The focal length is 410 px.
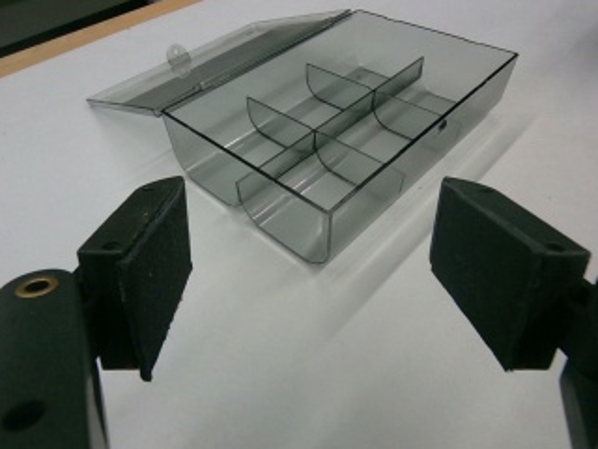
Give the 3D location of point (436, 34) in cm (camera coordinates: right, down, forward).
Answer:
(9.3, -12.9, 27.8)

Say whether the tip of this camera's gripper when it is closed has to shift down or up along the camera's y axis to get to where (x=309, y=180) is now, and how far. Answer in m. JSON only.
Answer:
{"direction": "up", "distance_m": 0.028}

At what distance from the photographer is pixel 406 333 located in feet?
0.589

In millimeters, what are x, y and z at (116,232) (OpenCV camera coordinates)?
(-35, 2, 75)

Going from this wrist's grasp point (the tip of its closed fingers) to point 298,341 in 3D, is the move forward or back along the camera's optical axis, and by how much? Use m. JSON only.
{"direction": "forward", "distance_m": 0.067}

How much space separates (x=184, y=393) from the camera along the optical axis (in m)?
0.163

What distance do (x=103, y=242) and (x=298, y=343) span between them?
0.122m

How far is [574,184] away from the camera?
9.43 inches

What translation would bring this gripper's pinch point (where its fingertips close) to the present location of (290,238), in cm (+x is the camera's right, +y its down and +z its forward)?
(-1.0, 0.5, 9.2)

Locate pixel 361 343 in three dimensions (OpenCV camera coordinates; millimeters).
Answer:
(27, 52, 177)

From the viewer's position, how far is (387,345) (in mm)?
176

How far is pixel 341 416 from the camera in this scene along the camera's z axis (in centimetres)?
15.7

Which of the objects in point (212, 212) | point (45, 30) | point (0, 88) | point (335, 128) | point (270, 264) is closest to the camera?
point (270, 264)

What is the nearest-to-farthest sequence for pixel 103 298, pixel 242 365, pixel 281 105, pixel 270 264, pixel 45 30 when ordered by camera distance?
pixel 103 298 → pixel 242 365 → pixel 270 264 → pixel 281 105 → pixel 45 30

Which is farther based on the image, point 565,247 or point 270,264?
point 270,264

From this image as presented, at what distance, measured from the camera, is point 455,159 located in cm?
25.8

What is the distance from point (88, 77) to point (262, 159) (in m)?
0.204

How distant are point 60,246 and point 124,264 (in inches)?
7.13

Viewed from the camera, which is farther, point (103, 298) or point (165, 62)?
point (165, 62)

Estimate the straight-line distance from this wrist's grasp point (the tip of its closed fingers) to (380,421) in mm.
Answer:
89

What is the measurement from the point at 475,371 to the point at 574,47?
322 millimetres

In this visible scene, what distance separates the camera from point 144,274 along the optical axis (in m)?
0.076

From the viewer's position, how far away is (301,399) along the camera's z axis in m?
0.161

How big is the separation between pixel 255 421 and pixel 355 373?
1.77 inches

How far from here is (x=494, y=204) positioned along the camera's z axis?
8.9 centimetres

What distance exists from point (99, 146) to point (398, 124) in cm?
20.5

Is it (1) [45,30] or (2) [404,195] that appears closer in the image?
(2) [404,195]
